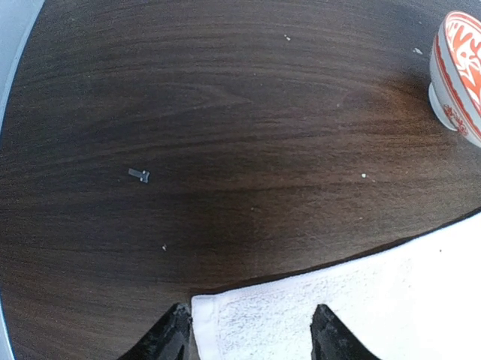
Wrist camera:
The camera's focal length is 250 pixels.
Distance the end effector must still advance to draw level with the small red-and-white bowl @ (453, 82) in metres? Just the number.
0.064
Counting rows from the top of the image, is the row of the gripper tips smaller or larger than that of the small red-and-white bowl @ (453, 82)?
Larger
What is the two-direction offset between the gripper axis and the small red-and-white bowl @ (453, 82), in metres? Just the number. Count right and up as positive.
0.124, 0.100
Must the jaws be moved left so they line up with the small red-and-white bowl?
No
